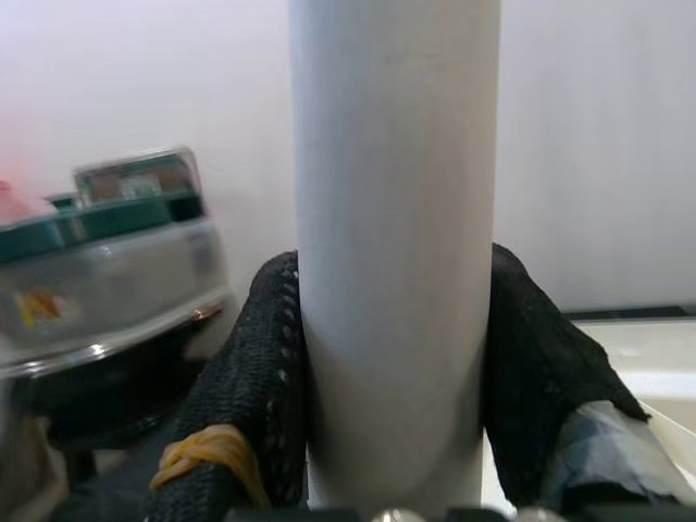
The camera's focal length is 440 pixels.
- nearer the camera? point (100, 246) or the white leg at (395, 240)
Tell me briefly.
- the white leg at (395, 240)
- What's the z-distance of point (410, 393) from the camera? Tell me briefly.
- That's 6.5 cm.
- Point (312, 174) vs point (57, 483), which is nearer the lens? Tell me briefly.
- Point (312, 174) is closer to the camera.
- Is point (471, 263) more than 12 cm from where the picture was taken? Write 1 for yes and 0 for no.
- 0
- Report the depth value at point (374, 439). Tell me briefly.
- It's roughly 6.8 cm from the lens.
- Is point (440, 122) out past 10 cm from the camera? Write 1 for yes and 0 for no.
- 0
